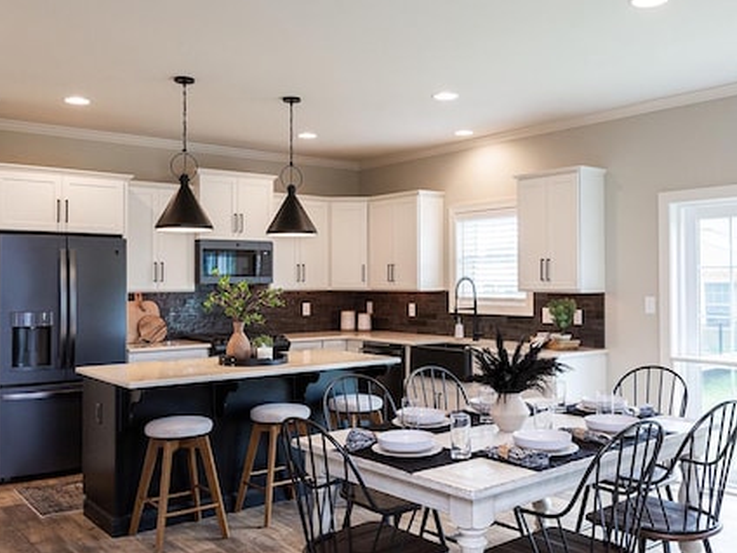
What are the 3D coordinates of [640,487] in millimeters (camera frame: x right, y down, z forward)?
(945, 734, 2500)

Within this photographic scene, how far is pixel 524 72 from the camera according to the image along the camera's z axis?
174 inches

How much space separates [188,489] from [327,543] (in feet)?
6.76

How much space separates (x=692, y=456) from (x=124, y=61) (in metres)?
3.63

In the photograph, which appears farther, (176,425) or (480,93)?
(480,93)

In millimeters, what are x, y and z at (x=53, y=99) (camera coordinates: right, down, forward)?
(-2143, -1202, 5216)

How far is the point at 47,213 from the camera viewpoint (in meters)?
5.57

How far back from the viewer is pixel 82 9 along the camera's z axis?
3508mm

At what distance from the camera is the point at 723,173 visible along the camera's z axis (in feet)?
15.3

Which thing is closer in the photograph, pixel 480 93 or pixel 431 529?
pixel 431 529

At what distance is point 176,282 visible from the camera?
6367 millimetres

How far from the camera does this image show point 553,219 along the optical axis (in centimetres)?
544

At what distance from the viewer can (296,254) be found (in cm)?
718

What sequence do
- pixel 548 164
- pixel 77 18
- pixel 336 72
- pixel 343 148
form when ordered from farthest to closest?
pixel 343 148 > pixel 548 164 > pixel 336 72 > pixel 77 18

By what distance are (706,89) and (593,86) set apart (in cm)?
75

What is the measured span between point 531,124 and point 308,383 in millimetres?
2717

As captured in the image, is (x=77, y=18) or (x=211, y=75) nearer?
(x=77, y=18)

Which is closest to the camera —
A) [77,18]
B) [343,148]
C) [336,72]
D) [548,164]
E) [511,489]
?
[511,489]

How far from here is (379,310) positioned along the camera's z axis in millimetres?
7680

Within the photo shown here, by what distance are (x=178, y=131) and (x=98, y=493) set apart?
10.2 feet

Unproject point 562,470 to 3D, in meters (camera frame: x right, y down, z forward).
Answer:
(0.69, 0.69, 2.57)

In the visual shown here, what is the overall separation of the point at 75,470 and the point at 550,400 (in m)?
3.76

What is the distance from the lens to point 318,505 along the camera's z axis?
9.39 feet
